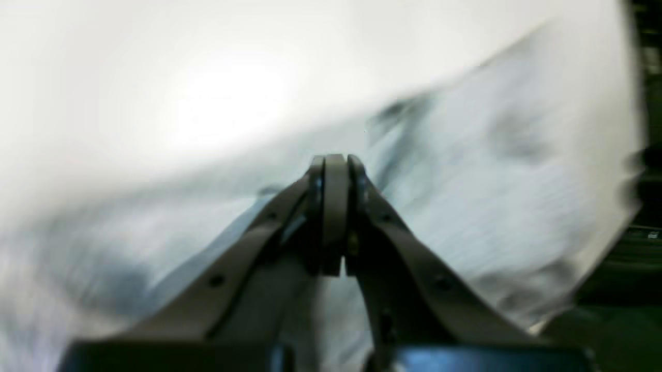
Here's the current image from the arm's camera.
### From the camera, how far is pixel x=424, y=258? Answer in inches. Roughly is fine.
3

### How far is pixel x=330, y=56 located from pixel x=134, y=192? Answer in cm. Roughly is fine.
12

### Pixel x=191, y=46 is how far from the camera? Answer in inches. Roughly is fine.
5

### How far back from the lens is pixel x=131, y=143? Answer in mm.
111

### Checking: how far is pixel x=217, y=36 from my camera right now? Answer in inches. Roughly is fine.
5

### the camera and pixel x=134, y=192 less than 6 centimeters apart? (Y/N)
N.

